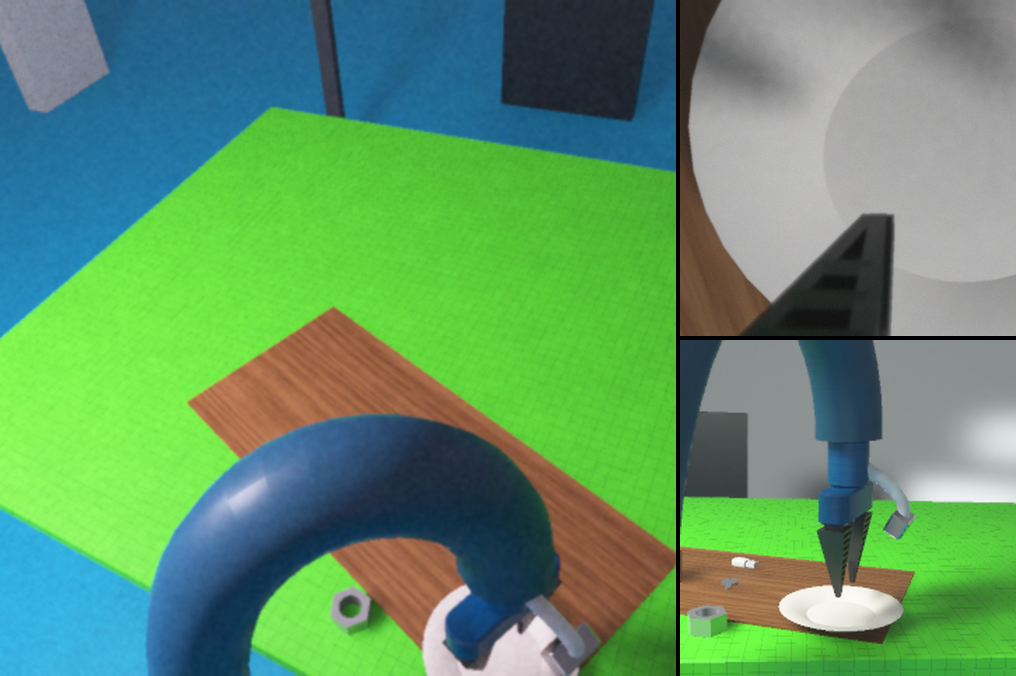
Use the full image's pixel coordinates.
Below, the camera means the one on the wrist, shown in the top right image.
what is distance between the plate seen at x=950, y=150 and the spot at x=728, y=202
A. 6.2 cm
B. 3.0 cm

A.

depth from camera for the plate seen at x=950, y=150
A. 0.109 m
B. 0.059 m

A.

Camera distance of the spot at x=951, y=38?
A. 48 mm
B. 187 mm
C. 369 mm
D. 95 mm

D.

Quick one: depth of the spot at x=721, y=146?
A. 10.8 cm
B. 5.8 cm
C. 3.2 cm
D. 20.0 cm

A.

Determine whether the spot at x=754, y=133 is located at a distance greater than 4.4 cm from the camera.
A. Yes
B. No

A.

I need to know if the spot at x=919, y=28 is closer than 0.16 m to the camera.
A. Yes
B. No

A.

